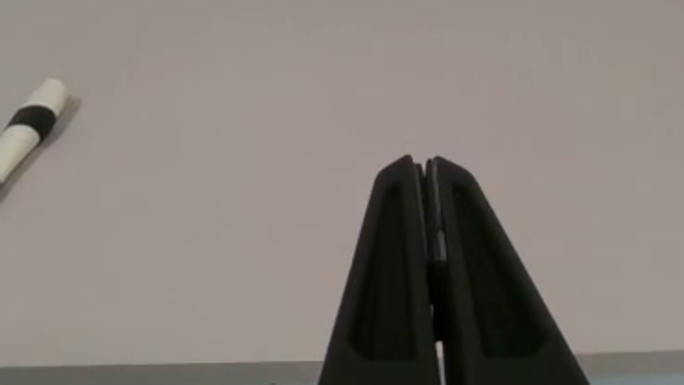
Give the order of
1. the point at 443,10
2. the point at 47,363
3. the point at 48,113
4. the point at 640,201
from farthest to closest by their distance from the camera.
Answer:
the point at 443,10 → the point at 48,113 → the point at 640,201 → the point at 47,363

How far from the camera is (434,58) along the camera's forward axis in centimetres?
50.9

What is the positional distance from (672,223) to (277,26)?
37.6cm

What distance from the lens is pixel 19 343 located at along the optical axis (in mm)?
307

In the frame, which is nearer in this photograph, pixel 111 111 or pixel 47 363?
pixel 47 363

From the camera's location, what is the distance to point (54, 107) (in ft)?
1.49

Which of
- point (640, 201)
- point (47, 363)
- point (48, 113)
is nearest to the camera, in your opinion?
point (47, 363)

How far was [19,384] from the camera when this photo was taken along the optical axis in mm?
300

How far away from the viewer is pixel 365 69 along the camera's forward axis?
0.50 m

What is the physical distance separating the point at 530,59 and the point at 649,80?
0.320 feet

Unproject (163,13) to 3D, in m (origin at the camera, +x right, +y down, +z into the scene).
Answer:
(-0.173, -0.174, 0.595)

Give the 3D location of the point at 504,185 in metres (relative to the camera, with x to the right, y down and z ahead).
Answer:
(0.105, -0.005, 0.380)

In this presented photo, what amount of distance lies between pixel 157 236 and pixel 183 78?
0.602 feet

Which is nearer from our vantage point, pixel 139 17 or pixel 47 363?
pixel 47 363

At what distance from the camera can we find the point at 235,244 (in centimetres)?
35.4

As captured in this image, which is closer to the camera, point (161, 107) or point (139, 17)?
point (161, 107)

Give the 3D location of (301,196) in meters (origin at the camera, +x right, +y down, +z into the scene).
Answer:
(-0.025, 0.002, 0.381)

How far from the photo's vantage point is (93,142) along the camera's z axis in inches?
17.20

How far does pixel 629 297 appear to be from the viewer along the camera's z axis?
1.017 feet

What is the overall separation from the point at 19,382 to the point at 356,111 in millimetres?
272

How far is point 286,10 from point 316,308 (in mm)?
364

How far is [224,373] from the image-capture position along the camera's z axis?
292mm

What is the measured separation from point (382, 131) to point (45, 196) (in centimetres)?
22.5
